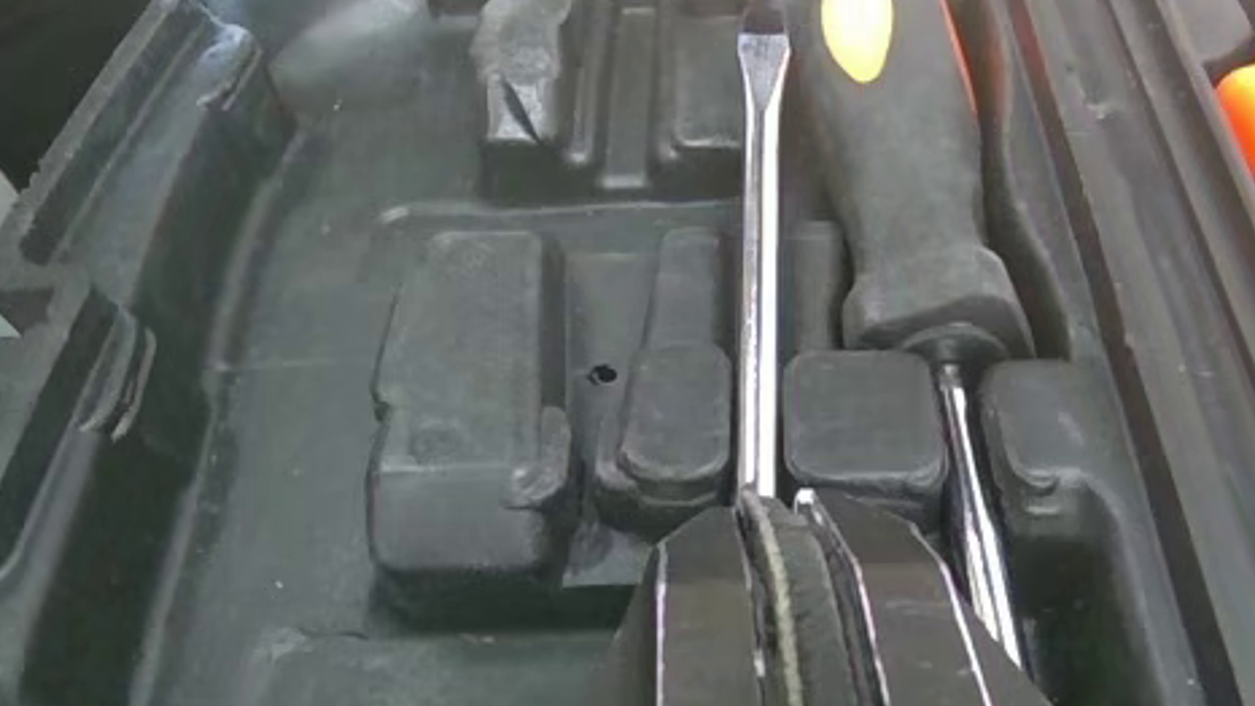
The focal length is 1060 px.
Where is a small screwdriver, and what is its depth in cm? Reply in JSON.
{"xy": [884, 76], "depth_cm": 15.3}
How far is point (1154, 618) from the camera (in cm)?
10.5
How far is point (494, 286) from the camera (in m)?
0.139
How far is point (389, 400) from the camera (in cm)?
12.8
